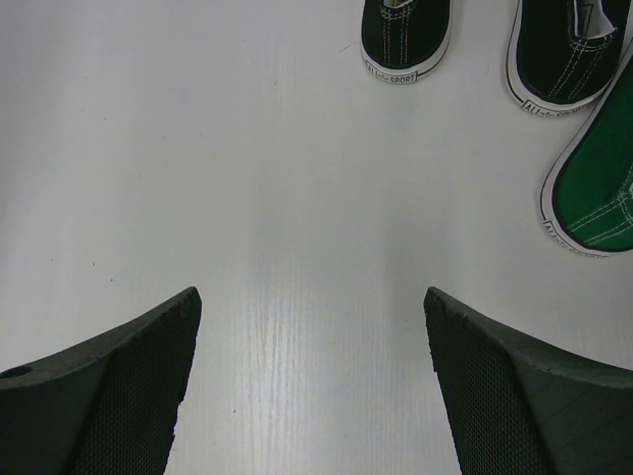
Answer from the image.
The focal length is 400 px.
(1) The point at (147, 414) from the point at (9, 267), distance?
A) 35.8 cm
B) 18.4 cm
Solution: A)
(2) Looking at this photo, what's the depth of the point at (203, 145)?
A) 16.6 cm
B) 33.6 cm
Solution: B)
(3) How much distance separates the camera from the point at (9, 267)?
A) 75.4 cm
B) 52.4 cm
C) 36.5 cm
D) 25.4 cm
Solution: C)
